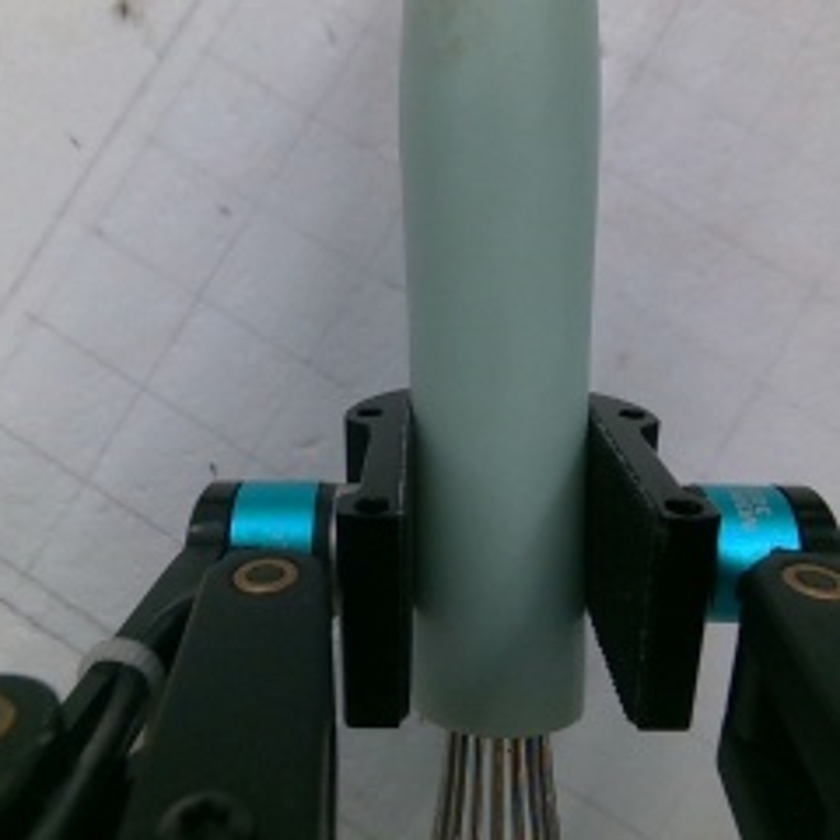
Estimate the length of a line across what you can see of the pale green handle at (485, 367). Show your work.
True span ~ 2.1 cm
Edge pixels: (411, 367), (586, 367)
Span in the image = 586 - 411 = 175 px
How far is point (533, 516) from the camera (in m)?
0.089
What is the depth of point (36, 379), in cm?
13.3
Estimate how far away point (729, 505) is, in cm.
7.7
